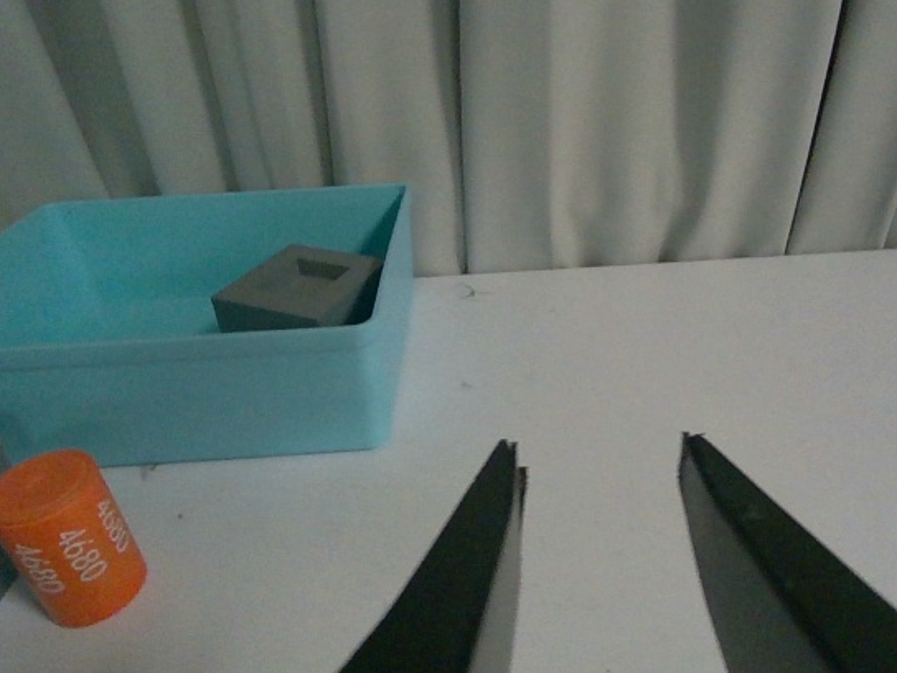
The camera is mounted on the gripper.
How far forward until the jaws are level with the square-recess cube @ <307, 287>?
Approx. 33.3 cm.
How far forward until the jaws are level with the blue box @ <172, 400>?
Approx. 24.5 cm.
How far forward until the jaws are level with the orange cylinder @ <58, 520>?
Approx. 13.5 cm.
Work out how much the end effector should move sideways and vertically to point at the orange cylinder @ <58, 520>.
22.3 cm to the left and 16.9 cm down should do it.
how far left or right do the fingers have to go to be in line with the blue box @ <172, 400>
Roughly 22.4 cm to the left.
